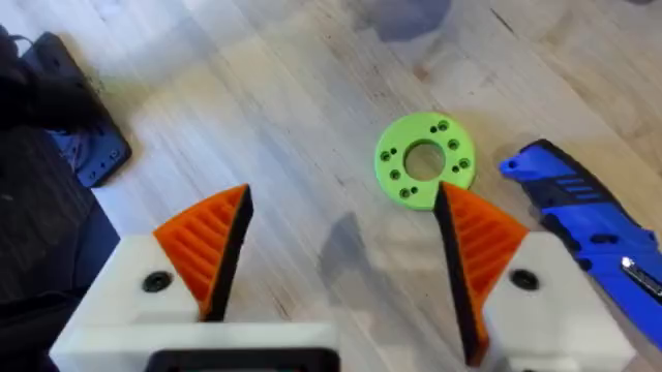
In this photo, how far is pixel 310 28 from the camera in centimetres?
39.3

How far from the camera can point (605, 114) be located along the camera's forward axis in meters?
0.323

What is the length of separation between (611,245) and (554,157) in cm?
7.6

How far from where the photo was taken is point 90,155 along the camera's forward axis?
0.435 metres

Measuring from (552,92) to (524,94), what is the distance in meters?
0.023

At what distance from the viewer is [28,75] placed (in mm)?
371

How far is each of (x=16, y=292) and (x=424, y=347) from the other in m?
1.982

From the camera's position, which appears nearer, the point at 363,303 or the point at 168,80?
the point at 363,303

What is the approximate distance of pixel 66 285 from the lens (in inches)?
61.88

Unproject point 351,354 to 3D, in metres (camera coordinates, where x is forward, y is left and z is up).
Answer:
(0.357, -0.015, -0.165)

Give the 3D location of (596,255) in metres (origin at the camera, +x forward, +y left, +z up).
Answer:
(0.285, -0.196, -0.057)

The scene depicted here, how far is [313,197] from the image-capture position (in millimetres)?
378

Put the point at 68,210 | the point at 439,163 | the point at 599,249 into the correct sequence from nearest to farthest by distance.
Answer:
the point at 599,249
the point at 439,163
the point at 68,210

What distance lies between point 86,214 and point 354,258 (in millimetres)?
1615

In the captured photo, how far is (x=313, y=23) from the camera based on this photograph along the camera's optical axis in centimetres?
39.3

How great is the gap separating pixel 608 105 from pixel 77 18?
0.590 metres

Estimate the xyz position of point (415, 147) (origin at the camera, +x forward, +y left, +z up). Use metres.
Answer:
(0.353, -0.074, 0.031)

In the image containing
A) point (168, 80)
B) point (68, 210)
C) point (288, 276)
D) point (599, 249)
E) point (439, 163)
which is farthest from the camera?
point (68, 210)

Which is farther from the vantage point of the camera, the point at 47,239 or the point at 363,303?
the point at 47,239

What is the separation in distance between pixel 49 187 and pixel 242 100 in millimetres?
1688

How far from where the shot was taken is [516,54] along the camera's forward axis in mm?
343

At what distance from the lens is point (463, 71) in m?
0.353

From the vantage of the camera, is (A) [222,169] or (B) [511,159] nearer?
(B) [511,159]
